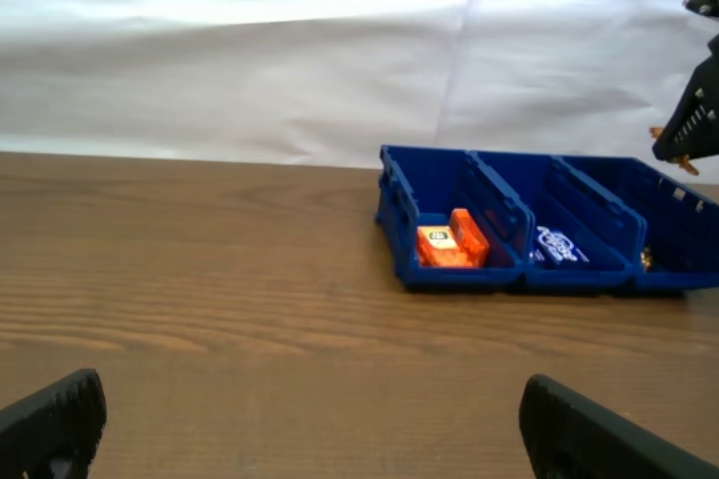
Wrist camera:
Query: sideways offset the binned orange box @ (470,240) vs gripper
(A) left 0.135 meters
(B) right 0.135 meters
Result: B
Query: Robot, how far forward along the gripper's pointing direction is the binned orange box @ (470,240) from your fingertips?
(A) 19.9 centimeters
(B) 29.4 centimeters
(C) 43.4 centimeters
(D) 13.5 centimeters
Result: B
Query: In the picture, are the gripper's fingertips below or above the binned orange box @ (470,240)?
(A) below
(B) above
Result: A
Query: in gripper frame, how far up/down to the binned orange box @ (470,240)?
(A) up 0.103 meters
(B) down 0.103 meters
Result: B
